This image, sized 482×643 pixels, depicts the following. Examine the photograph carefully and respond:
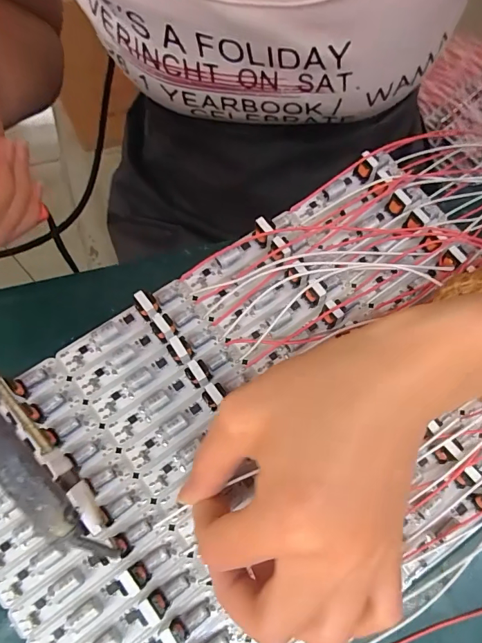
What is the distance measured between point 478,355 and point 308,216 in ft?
0.445

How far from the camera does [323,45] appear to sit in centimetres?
24.7

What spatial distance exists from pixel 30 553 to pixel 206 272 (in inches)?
6.35

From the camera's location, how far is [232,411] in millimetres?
136

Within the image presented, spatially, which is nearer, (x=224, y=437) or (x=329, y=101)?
(x=224, y=437)

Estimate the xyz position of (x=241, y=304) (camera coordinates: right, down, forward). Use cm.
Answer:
(0.2, -0.6, 21.8)

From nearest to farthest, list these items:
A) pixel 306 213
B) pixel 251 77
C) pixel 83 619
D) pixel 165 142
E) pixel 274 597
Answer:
pixel 274 597, pixel 83 619, pixel 306 213, pixel 251 77, pixel 165 142

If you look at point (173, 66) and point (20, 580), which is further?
point (173, 66)

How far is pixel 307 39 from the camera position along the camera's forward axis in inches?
9.63

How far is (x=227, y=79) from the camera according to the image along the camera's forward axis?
0.916 ft

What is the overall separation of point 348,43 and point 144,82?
0.439ft

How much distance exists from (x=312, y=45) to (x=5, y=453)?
10.00 inches

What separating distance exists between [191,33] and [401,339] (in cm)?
21.9

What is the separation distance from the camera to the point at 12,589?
0.539ft

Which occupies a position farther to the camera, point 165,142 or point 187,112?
point 165,142

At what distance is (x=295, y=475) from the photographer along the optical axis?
11.2cm

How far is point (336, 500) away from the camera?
0.358 ft

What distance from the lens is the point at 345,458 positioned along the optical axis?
11.5cm

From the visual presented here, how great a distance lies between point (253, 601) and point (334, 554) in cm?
4.4

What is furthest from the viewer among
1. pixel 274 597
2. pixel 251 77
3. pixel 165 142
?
pixel 165 142

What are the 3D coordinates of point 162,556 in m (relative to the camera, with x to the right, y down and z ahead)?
(-0.034, 0.106, 0.162)

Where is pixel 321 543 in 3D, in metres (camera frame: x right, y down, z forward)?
(0.024, 0.066, 0.105)

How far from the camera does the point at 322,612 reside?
11.7cm
